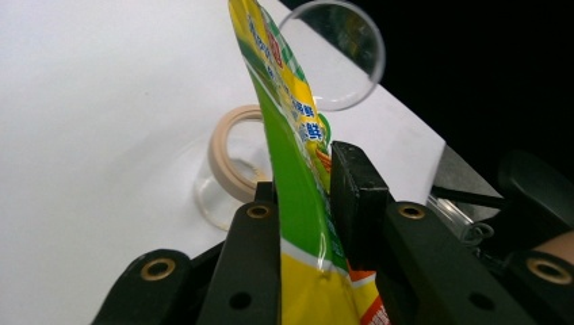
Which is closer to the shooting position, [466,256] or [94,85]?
[466,256]

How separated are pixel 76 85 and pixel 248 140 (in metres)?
0.171

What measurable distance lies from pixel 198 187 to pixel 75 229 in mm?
100

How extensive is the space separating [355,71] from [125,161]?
211mm

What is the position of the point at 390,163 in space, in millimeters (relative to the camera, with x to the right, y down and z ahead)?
(141, 1, 401)

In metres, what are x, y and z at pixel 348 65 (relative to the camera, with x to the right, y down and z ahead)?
(0.045, -0.071, 0.214)

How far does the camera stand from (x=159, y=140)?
0.933ft

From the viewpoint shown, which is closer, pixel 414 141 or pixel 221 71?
pixel 221 71

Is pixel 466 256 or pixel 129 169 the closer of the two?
pixel 466 256

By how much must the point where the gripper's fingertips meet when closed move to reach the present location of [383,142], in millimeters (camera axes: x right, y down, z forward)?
(126, -30, 302)

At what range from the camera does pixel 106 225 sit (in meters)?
0.234

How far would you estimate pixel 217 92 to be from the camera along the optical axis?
338 mm

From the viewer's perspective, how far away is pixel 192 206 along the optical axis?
270mm

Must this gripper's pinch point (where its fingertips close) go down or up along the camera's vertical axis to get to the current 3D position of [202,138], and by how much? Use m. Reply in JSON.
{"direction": "up", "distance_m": 0.027}

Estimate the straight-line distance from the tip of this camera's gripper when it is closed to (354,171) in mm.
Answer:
30

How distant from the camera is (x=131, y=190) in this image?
0.834 ft

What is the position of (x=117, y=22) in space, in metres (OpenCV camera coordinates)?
(-0.189, -0.157, 0.325)

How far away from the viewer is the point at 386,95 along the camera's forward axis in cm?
46.5

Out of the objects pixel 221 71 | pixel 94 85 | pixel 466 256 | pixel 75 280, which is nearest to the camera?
pixel 466 256

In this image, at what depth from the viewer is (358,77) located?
0.214 metres

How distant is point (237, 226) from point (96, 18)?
1.172 feet

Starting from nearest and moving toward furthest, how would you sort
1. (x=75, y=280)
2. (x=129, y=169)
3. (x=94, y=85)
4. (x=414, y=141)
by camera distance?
(x=75, y=280) < (x=129, y=169) < (x=94, y=85) < (x=414, y=141)

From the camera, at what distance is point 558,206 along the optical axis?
0.333m

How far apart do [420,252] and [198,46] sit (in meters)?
0.363

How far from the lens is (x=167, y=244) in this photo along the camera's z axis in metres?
0.247

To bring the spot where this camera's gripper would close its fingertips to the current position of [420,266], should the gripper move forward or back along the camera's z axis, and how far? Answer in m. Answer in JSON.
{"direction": "back", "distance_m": 0.054}

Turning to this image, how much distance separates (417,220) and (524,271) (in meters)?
0.023
